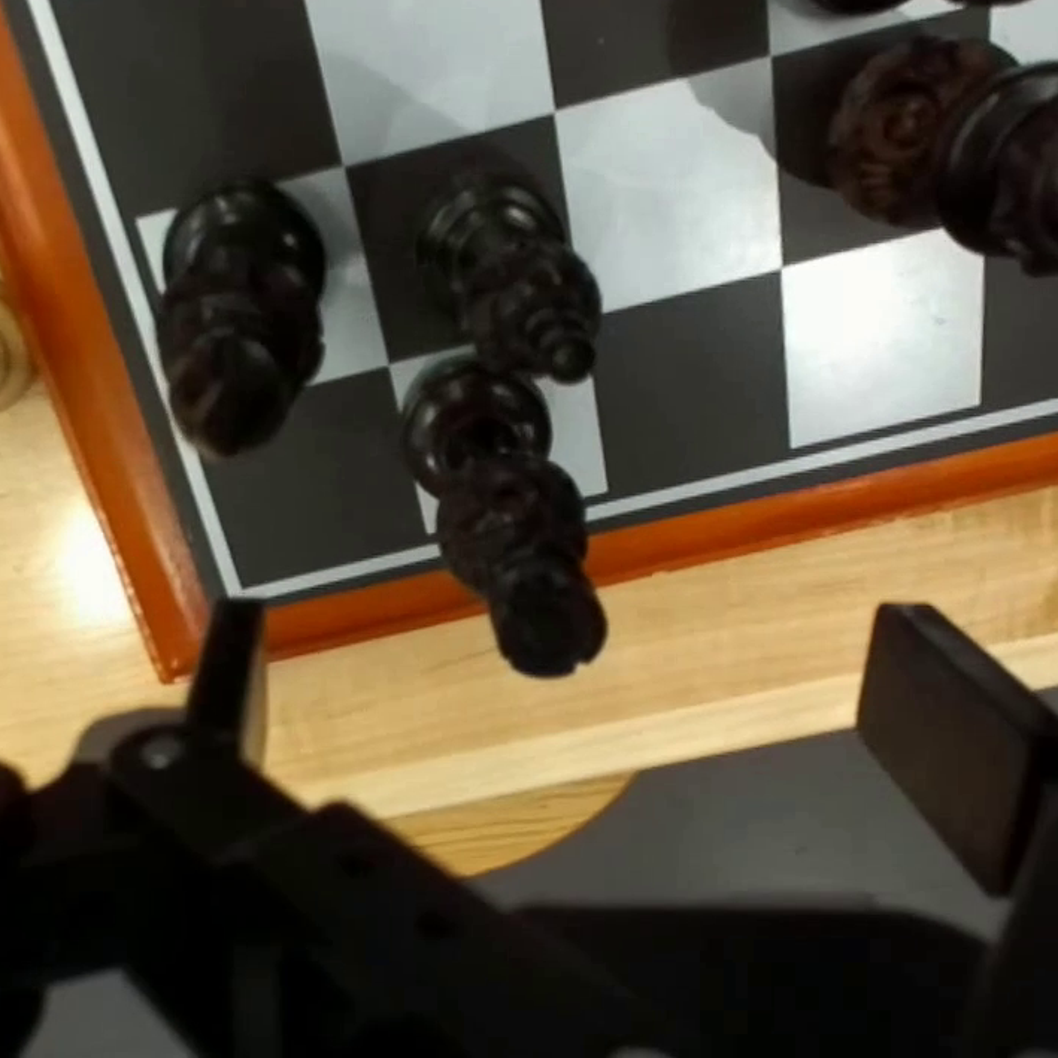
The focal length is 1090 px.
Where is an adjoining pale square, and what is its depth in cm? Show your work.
Pixel: (879, 302)
Endpoints: (785, 357), (983, 313)
Apparent size = √((983 − 785)² + (357 − 313)²) = 203 px
Real size ≈ 4.0 cm
Distance = focal length × real size / apparent size = 1090 × 4.0 / 203 = 21.5 cm
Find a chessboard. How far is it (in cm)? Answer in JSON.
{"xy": [846, 381], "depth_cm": 22.6}
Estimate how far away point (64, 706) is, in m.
0.281
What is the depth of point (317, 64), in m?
0.196
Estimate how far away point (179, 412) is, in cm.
13.7
